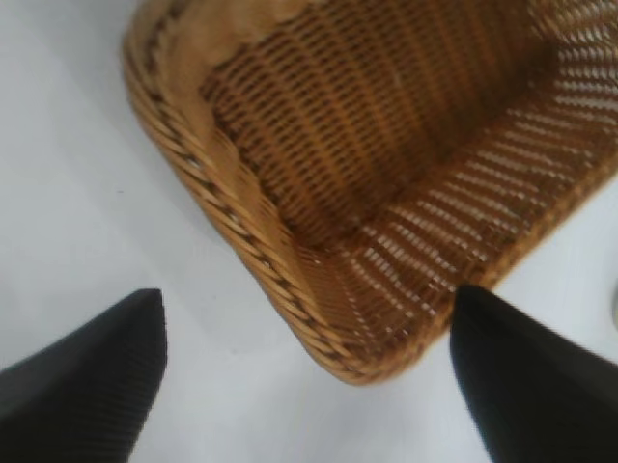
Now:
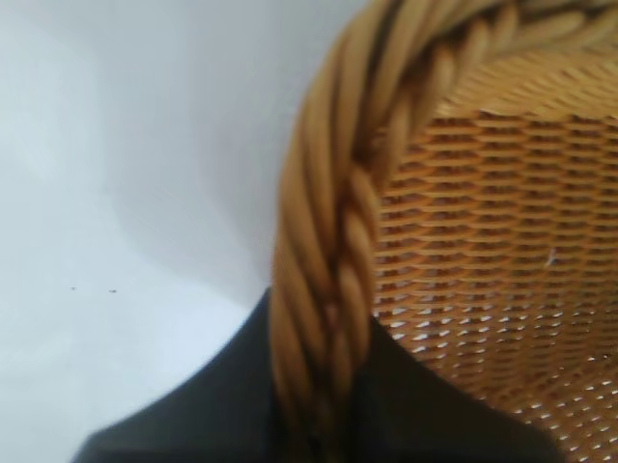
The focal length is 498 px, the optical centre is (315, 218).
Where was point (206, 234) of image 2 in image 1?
hidden
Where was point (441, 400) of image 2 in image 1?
on the gripper
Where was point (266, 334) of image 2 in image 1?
on the gripper
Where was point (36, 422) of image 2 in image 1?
[98, 308]
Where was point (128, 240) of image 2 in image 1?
[124, 149]
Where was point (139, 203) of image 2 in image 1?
[123, 119]
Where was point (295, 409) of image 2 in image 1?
moved
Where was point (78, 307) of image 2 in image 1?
[103, 208]
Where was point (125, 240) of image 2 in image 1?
[121, 150]
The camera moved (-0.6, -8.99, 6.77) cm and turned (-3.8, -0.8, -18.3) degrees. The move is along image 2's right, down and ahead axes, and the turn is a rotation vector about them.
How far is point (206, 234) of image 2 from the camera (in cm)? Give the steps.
Match in image 1: hidden, so can't triangulate
Estimated depth ~ 19.8 cm
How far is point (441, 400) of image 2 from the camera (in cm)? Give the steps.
Match in image 1: it moves with the camera, so can't triangulate
Estimated depth ~ 7.0 cm
